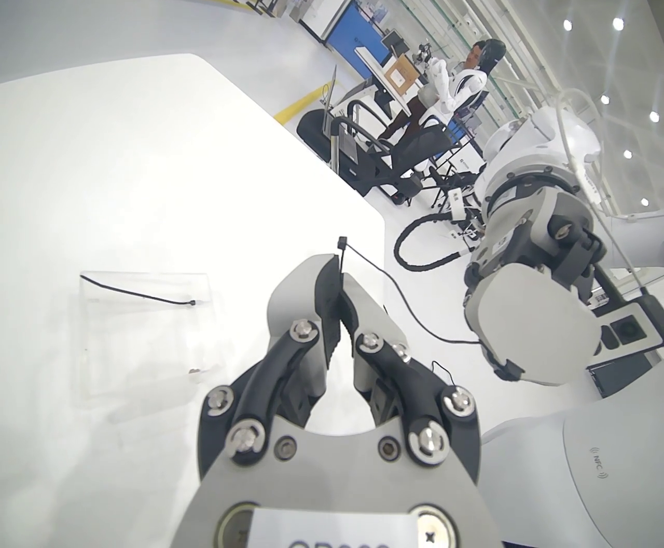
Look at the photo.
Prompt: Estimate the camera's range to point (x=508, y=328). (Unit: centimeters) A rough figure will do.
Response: 11 cm

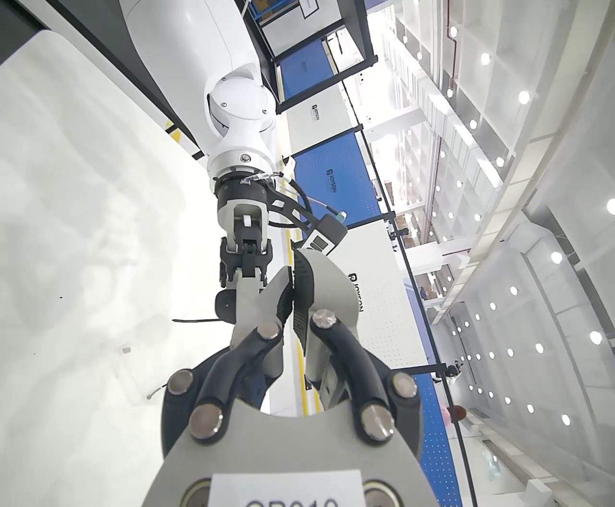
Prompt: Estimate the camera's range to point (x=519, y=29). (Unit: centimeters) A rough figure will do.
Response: 263 cm

